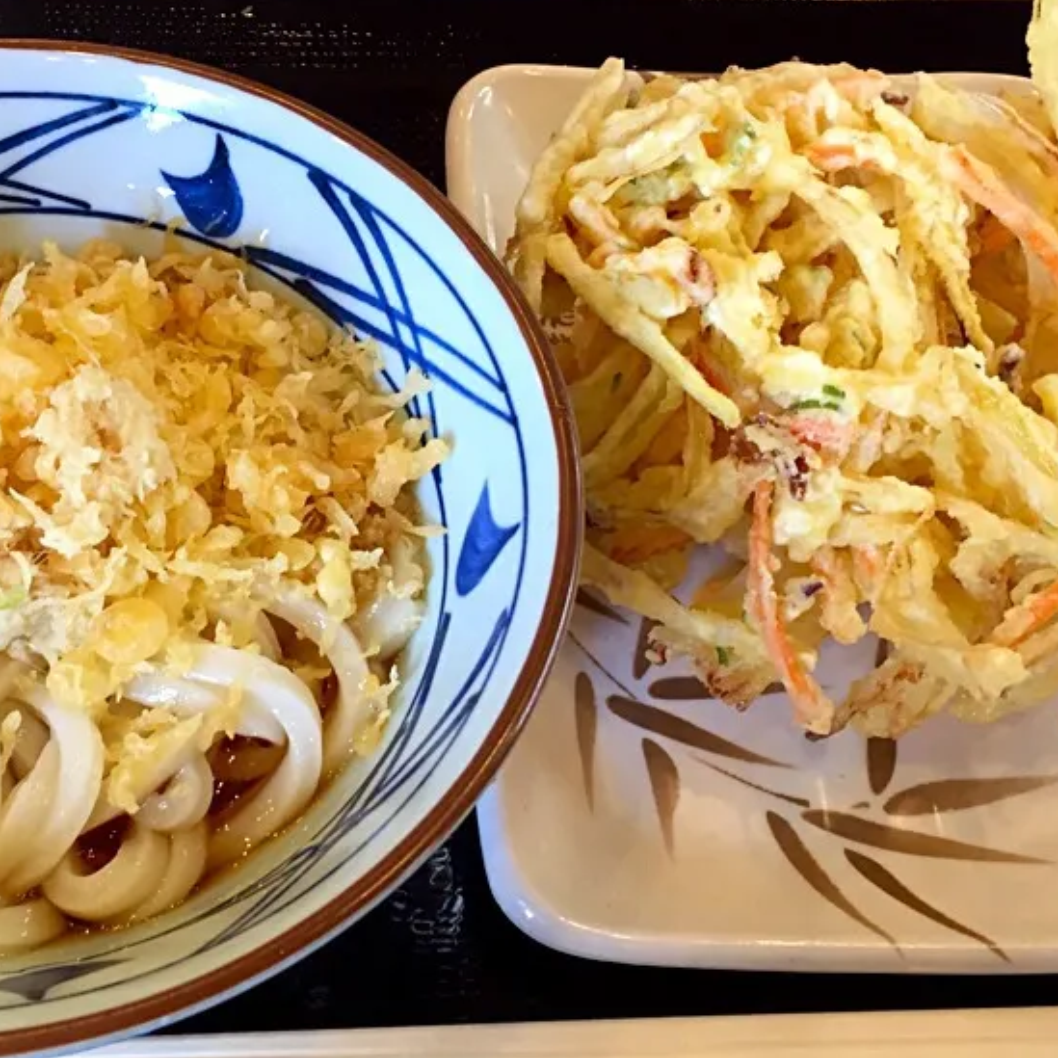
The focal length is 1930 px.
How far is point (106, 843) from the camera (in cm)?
31.3
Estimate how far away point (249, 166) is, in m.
0.330
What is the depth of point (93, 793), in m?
0.304
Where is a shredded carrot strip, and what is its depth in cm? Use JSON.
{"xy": [771, 617], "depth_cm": 33.4}
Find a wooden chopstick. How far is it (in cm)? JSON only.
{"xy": [598, 1055], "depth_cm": 30.7}
